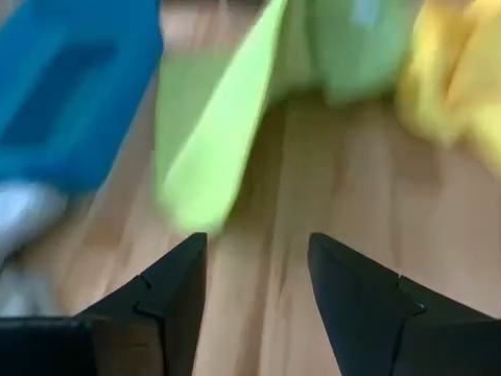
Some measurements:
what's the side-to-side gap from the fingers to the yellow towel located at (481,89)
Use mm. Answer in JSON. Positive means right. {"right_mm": 198}
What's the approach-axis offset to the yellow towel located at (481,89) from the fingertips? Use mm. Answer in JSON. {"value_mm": 197}
